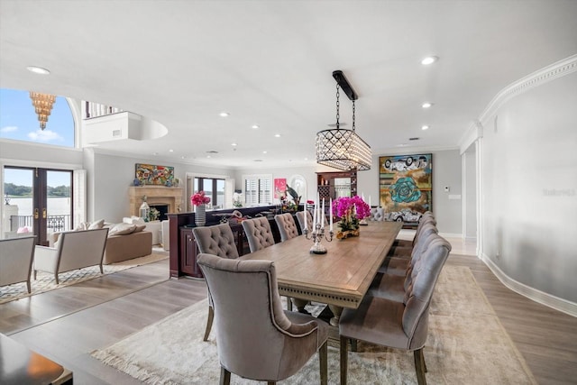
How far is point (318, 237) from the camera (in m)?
2.469
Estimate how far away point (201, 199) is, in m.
4.363
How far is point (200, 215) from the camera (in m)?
4.477
